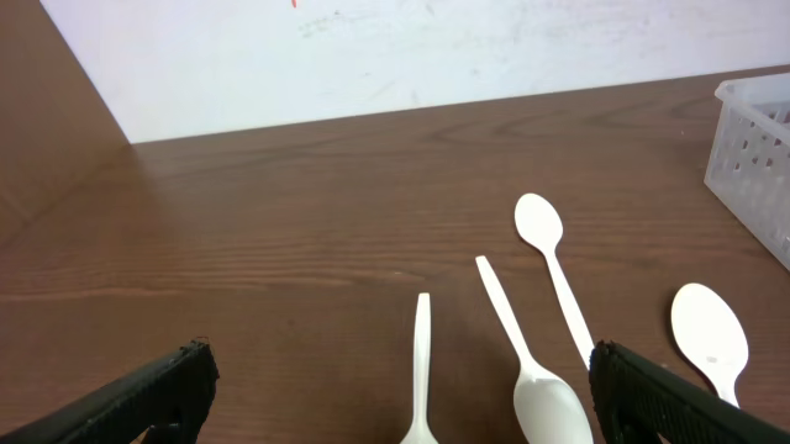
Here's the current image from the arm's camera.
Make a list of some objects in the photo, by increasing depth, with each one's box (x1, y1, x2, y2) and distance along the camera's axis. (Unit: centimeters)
1. white plastic spoon: [475, 257, 592, 444]; 22.3 cm
2. white plastic spoon: [672, 284, 748, 407]; 24.6 cm
3. white plastic spoon: [401, 294, 438, 444]; 27.1 cm
4. white plastic basket: [705, 73, 790, 269]; 29.9 cm
5. white plastic spoon: [515, 194, 594, 370]; 35.0 cm

